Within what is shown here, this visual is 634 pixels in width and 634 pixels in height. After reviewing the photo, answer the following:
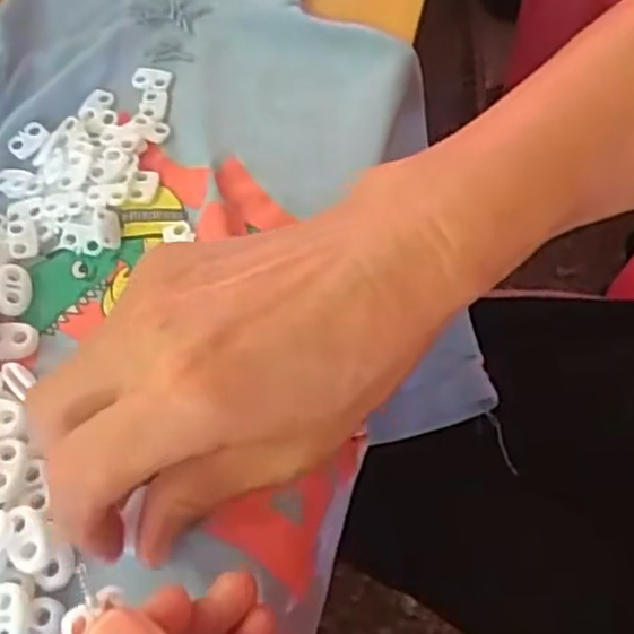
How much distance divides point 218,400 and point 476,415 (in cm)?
23.7

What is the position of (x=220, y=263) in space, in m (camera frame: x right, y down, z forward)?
(-0.030, -0.017, 0.251)

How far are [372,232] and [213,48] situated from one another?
191 mm

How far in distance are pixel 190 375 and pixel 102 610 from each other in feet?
0.205

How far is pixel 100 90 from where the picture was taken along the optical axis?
14.66 inches

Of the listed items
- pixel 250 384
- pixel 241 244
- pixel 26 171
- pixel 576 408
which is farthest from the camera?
pixel 576 408

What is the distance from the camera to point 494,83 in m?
1.027

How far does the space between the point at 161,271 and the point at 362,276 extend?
0.205 ft

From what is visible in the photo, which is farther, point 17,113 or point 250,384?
point 17,113

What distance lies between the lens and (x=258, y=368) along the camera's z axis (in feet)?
0.738

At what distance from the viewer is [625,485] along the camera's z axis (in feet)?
1.319

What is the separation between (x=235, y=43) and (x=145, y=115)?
0.205 ft

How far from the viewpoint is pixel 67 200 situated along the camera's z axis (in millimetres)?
338

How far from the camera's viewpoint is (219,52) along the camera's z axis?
38.7cm

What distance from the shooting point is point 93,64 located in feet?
1.246

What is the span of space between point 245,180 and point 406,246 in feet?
0.425

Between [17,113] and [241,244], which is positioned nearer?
[241,244]

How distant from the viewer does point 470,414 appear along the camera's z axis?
1.420 ft

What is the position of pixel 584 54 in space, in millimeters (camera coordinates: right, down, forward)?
(92, -92, 295)

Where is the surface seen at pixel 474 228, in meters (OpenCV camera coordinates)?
(0.045, -0.026, 0.246)

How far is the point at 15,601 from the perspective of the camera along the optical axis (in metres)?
0.257

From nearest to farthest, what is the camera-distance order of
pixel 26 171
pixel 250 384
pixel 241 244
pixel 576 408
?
1. pixel 250 384
2. pixel 241 244
3. pixel 26 171
4. pixel 576 408

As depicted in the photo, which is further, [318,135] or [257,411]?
[318,135]
